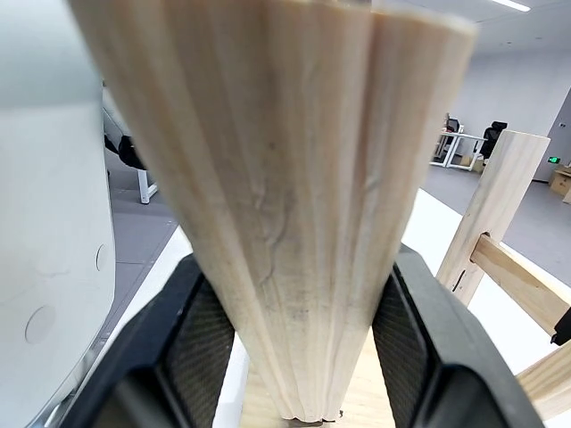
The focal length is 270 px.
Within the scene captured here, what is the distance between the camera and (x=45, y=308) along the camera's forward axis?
160 mm

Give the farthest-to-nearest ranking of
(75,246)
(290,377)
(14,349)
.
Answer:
(75,246)
(14,349)
(290,377)

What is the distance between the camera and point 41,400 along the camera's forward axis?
0.167 meters

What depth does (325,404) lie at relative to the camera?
114 millimetres

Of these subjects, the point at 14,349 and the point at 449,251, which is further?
the point at 449,251

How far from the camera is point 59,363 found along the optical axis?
178 mm

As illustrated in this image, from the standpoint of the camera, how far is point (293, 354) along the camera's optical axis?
8.2 centimetres

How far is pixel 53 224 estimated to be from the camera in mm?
160

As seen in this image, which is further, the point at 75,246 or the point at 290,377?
the point at 75,246

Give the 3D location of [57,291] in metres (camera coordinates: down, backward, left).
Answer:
(0.039, -0.168, 0.147)

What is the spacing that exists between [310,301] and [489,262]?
227mm

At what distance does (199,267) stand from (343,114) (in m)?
0.049

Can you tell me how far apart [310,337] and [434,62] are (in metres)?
0.068

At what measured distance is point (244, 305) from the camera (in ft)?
0.222

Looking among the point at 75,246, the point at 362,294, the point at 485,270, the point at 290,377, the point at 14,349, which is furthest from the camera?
the point at 485,270

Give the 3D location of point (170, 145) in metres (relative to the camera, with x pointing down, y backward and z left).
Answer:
(-0.019, -0.062, 0.028)

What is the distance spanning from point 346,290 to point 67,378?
0.790 ft

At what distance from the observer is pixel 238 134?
6.0cm

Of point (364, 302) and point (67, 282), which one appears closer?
point (364, 302)

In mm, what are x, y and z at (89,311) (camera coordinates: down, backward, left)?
(64, -206, 155)

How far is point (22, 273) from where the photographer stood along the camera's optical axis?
0.141 metres

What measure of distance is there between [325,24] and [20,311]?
19.4 cm

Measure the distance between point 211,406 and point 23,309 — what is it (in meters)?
0.143
